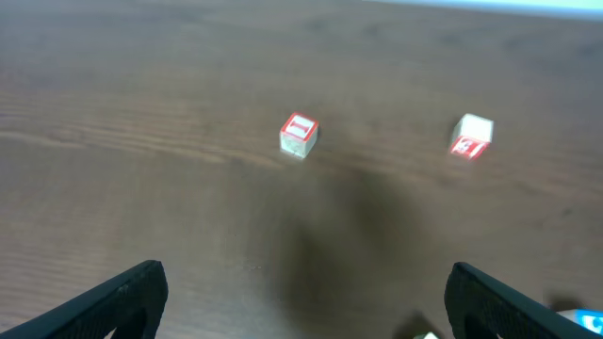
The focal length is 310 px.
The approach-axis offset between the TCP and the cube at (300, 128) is 8.8 inches.
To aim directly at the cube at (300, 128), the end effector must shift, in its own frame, down.
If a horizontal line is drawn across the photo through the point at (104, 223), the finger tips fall below it.
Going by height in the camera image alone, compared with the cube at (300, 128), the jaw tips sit lower.
